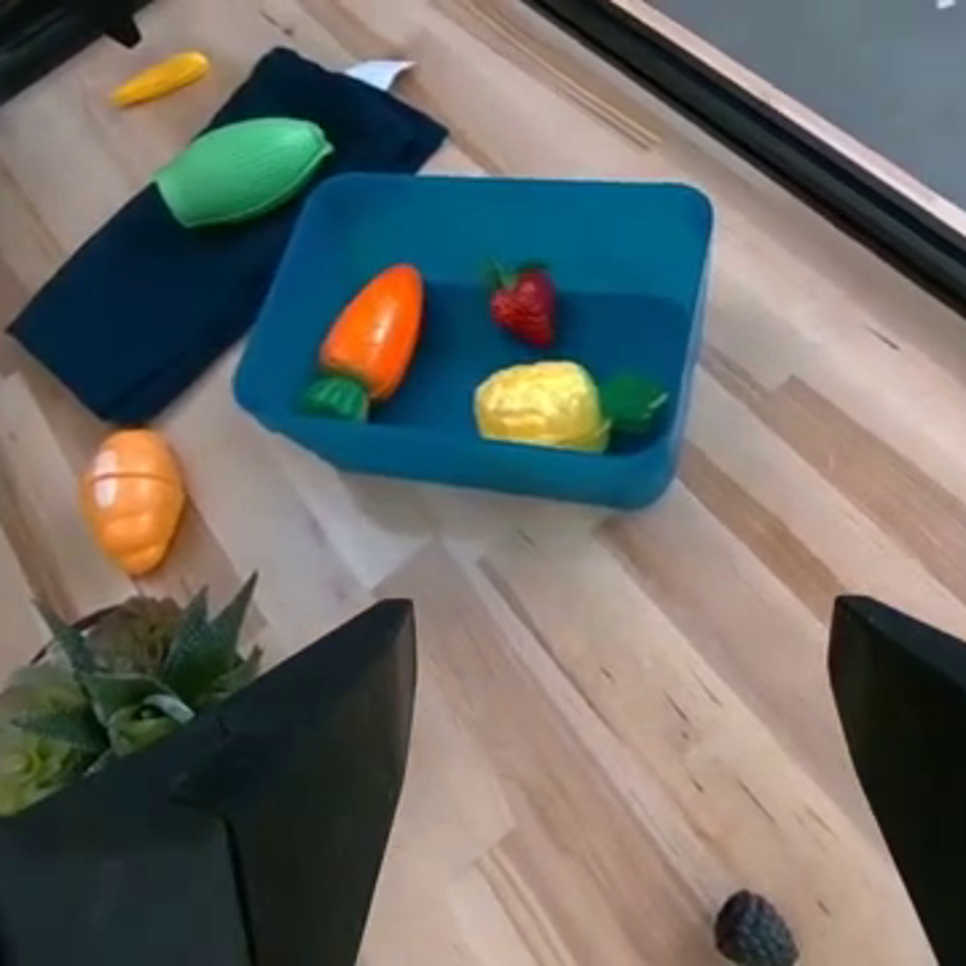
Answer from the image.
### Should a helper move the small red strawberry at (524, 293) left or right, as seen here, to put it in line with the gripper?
right

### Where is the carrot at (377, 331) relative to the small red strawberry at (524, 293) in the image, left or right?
left

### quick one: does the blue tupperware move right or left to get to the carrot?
left

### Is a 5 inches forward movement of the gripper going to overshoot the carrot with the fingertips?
no

